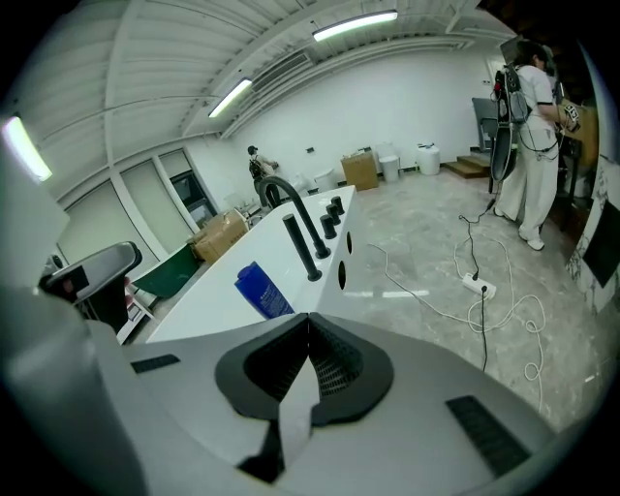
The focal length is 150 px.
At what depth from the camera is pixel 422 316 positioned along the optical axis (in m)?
0.64

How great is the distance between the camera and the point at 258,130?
10.539ft

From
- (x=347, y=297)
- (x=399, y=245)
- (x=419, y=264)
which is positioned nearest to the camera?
(x=347, y=297)

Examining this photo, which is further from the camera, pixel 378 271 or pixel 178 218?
pixel 178 218

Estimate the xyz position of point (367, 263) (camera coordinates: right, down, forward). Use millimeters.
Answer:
(429, 137, 1113)

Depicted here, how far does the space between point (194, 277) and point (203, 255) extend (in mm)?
508

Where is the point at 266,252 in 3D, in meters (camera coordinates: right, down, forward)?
(-0.353, 0.052, 1.087)

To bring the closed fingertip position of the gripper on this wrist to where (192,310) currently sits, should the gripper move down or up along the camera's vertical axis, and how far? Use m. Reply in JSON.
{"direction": "down", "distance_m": 0.275}

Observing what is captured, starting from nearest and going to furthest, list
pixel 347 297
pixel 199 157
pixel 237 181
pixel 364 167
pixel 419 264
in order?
pixel 347 297 → pixel 419 264 → pixel 364 167 → pixel 199 157 → pixel 237 181

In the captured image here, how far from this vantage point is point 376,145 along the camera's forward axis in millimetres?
2514

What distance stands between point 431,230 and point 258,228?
1.51m

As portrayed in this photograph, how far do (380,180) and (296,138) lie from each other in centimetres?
221.4

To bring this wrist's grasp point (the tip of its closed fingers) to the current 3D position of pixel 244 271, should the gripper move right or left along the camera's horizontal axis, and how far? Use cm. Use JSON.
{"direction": "left", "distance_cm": 9.5}

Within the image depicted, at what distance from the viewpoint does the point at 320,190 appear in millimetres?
3181

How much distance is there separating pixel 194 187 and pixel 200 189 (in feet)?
0.52

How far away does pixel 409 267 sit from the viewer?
0.93 meters

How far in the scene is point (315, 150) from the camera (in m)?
3.15

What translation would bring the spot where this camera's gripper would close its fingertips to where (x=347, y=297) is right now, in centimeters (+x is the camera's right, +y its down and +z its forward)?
(13.9, 15.0, 43.7)

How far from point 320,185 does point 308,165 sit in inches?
34.51

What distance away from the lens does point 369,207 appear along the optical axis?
6.318 ft

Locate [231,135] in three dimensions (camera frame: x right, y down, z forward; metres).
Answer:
(-2.467, -3.320, 3.450)

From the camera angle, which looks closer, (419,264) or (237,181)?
(419,264)

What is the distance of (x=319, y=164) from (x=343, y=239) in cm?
336.9

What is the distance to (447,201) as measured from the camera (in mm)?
1359

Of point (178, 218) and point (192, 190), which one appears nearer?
point (178, 218)

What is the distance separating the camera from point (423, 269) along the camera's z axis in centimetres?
86.5

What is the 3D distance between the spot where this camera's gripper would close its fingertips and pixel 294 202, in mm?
322
